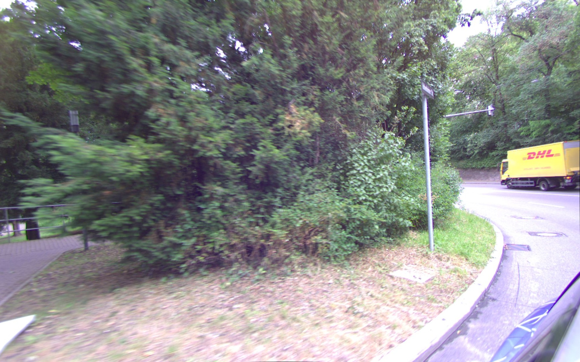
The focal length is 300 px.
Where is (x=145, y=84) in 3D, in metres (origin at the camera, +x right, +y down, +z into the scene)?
(-1.57, -1.00, 3.35)

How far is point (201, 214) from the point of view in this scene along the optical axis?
384 centimetres

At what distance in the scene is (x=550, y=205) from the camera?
1455 centimetres

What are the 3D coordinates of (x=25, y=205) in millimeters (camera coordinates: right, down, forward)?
(-2754, 287, 3167)

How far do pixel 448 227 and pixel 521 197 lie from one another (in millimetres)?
15898

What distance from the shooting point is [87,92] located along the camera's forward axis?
12.5 ft

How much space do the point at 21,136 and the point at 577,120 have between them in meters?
43.2

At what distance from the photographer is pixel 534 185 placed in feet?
83.1

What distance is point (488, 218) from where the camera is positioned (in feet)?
37.4

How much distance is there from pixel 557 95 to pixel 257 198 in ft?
114

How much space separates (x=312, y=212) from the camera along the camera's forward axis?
4.42 metres

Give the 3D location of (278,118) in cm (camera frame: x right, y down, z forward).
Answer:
(-11, -79, 418)

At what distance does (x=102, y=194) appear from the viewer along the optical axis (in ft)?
11.5

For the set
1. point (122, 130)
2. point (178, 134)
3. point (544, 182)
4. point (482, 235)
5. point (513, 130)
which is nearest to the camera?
point (178, 134)

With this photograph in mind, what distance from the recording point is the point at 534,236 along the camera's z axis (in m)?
7.93

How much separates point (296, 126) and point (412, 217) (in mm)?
3787

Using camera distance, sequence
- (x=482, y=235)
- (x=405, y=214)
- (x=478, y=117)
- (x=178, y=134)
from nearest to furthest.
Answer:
1. (x=178, y=134)
2. (x=405, y=214)
3. (x=482, y=235)
4. (x=478, y=117)

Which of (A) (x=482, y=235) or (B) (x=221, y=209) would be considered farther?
(A) (x=482, y=235)

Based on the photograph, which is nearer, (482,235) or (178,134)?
(178,134)

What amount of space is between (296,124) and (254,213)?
132 centimetres

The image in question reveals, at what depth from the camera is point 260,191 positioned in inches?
171

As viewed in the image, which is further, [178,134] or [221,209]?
[221,209]

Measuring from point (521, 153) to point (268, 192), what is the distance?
27544 millimetres
